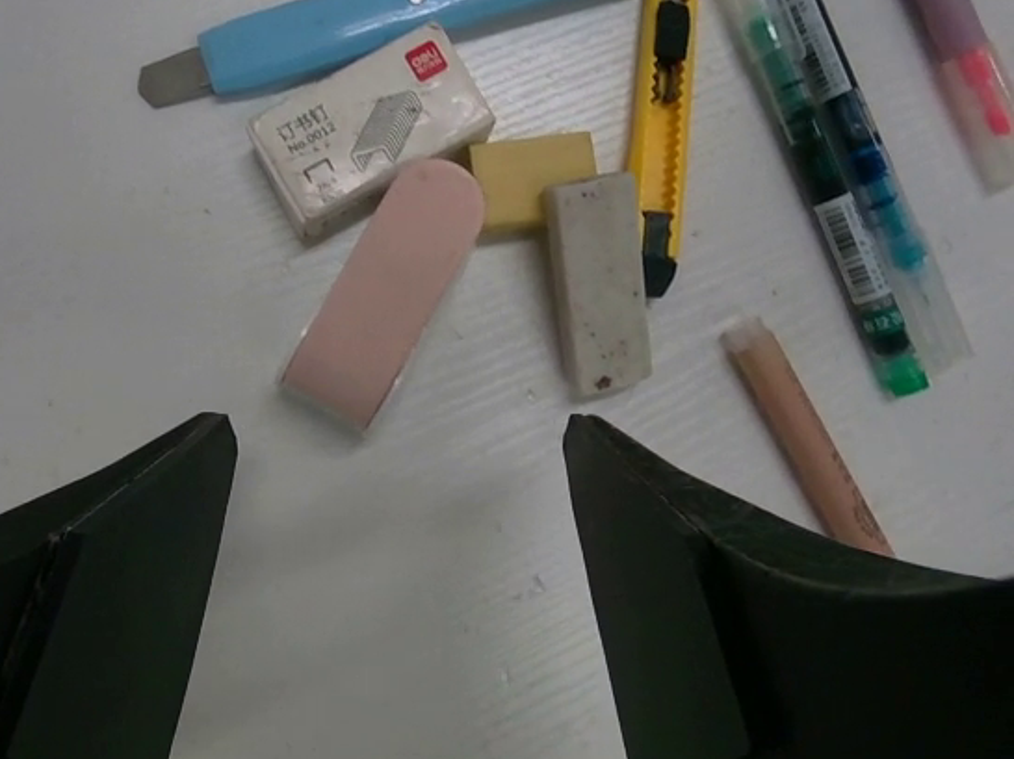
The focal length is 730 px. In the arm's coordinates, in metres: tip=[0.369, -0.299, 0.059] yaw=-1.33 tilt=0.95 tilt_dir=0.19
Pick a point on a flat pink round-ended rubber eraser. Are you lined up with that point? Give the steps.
Flat pink round-ended rubber eraser: at (385, 292)
Where the gripper would land if lowered straight down: (389, 421)
Offset right in the picture ≈ -0.002 m
Offset up in the picture ≈ 0.029 m
Picture right, in the arm's axes = (cos(yaw), sin(yaw)) = (cos(-1.33), sin(-1.33)) = (0.238, -0.971)
Picture up, in the arm's axes = (-sin(yaw), cos(yaw)) = (0.971, 0.238)
Move = offset right × picture right + offset up × picture up = -0.002 × (0.238, -0.971) + 0.029 × (0.971, 0.238) = (0.028, 0.009) m
New position = tip + move = (0.369, -0.299) + (0.028, 0.009) = (0.397, -0.290) m
Length of the move = √(0.028² + 0.009²) = 0.029 m
Lined up (within 0.02 m)? 0.029 ≥ 0.02, so no
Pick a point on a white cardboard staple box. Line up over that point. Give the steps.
White cardboard staple box: at (368, 128)
Where the gripper would land if lowered straight down: (389, 421)
Offset right in the picture ≈ -0.006 m
Offset up in the picture ≈ 0.072 m
Picture right, in the arm's axes = (cos(yaw), sin(yaw)) = (cos(-1.33), sin(-1.33)) = (0.238, -0.971)
Picture up, in the arm's axes = (-sin(yaw), cos(yaw)) = (0.971, 0.238)
Move = offset right × picture right + offset up × picture up = -0.006 × (0.238, -0.971) + 0.072 × (0.971, 0.238) = (0.068, 0.023) m
New position = tip + move = (0.369, -0.299) + (0.068, 0.023) = (0.437, -0.276) m
Length of the move = √(0.068² + 0.023²) = 0.072 m
Lined up to begin with (within 0.02 m)? 0.072 ≥ 0.02, so no
